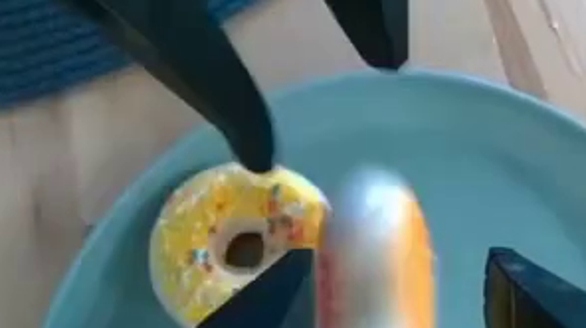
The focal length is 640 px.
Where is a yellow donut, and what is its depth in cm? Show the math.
Pixel: (240, 214)
Edge pixels: (152, 279), (303, 178)
Span in pixels = √((303 - 152)² + (279 - 178)²) = 182 px
Actual span ≈ 4.7 cm
Distance from the camera = focal length × actual span / span in pixels = 640 × 4.7 / 182 = 16.5 cm
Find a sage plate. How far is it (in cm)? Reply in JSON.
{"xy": [521, 180], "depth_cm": 19.5}
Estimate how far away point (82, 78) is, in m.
0.193
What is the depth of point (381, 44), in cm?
13.5
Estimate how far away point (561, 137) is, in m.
0.192
